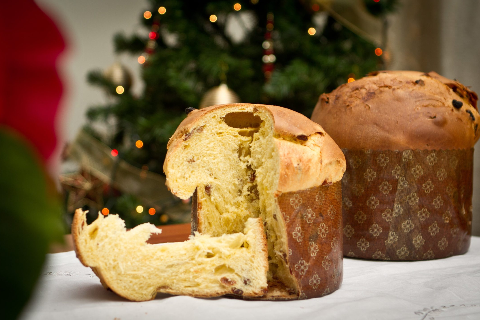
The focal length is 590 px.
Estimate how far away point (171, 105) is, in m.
1.131
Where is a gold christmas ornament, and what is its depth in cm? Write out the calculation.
Location: (218, 96)
Edges: (200, 102), (237, 94)
Span in the image = sqrt((237 - 200)^2 + (102 - 94)^2) = 38 px
Physical span: about 6.1 cm
Depth = focal length * physical span / span in the image = 590 * 6.1 / 38 = 94.7 cm
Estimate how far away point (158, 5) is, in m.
1.082
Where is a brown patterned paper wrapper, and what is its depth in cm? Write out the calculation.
Location: (308, 240)
Edges: (297, 191), (321, 295)
Span in the image = sqrt((321 - 297)^2 + (295 - 191)^2) = 107 px
Physical span: about 11.5 cm
Depth = focal length * physical span / span in the image = 590 * 11.5 / 107 = 63.4 cm
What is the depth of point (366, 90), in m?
0.797
